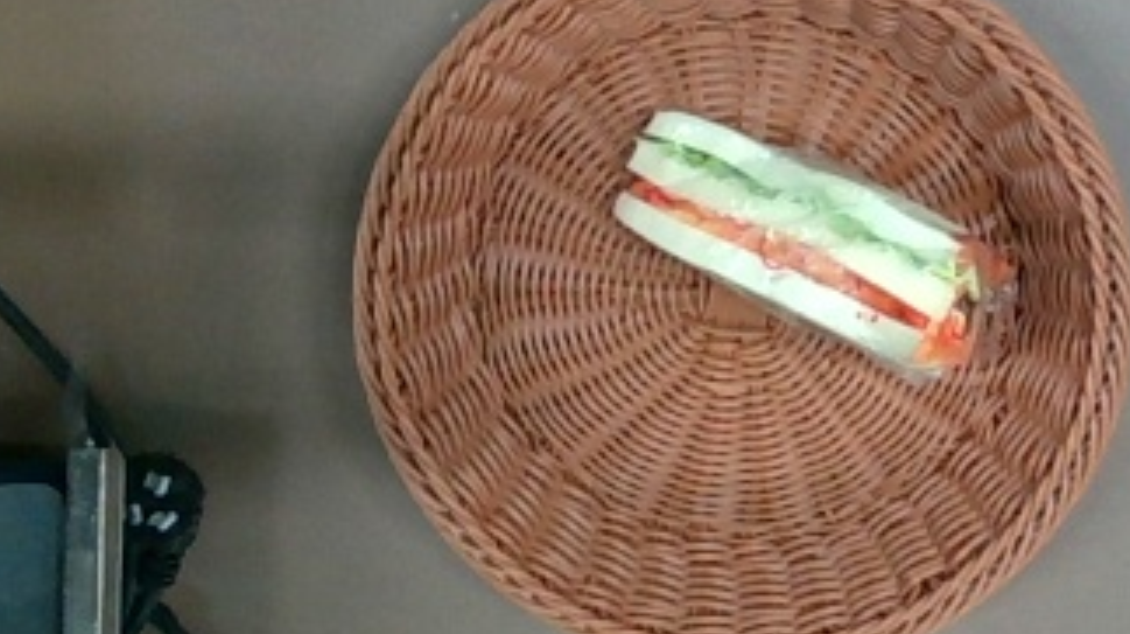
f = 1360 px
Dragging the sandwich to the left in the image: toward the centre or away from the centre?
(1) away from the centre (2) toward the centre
2
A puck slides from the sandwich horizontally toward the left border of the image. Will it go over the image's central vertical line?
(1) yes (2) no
1
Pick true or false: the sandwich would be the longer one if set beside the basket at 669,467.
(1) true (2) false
2
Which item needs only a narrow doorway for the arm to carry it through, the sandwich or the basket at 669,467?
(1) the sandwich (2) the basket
1
